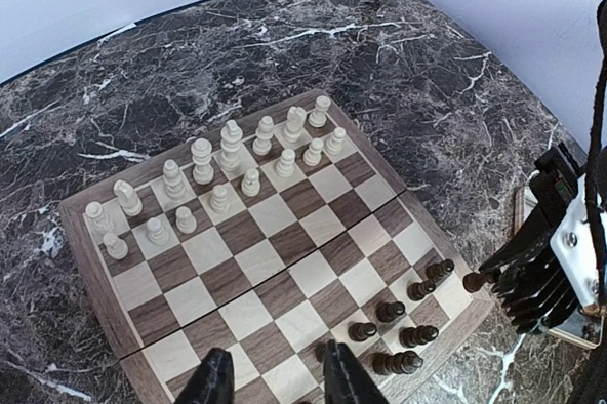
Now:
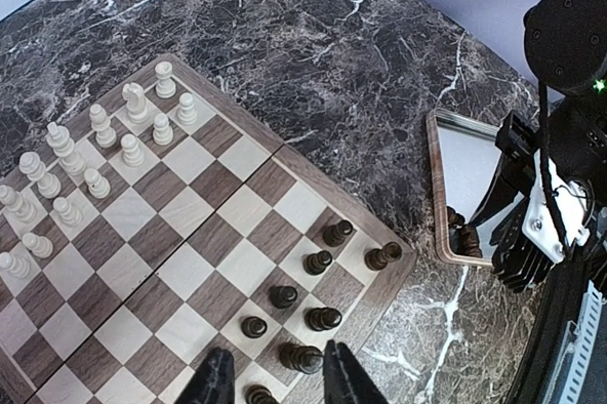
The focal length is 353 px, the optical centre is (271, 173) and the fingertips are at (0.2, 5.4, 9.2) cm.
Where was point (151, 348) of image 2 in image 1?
[268, 332]
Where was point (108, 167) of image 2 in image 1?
[259, 171]
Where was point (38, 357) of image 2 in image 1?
[155, 318]
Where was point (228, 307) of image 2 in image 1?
[341, 311]
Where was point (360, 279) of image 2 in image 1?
[447, 313]
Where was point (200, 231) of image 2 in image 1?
[331, 243]
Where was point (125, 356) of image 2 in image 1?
[242, 334]
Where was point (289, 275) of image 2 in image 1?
[395, 296]
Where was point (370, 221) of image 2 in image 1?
[463, 268]
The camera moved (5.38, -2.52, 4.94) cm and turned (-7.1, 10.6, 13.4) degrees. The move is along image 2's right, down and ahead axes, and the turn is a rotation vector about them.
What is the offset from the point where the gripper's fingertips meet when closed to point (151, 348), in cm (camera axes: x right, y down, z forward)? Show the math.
In image 1: (268, 332)
Lens distortion: too large to triangulate
Depth ≈ 19.9 cm
Right of the camera ≈ -7.7 cm
Down from the camera ≈ 11.2 cm
Offset = (right, down, depth) - fingertips = (-7.7, 11.2, 19.9) - (0.2, 5.4, 9.2) = (-7.9, 5.8, 10.7) cm
Between the fingers? no
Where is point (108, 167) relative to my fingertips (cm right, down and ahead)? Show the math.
In image 1: (259, 171)
Lens distortion: too large to triangulate
Depth ≈ 24.8 cm
Right of the camera ≈ -12.4 cm
Down from the camera ≈ -0.5 cm
Offset = (right, down, depth) - fingertips = (-12.4, -0.5, 24.8) - (0.2, 5.4, 9.2) = (-12.6, -5.9, 15.6) cm
Between the fingers? no
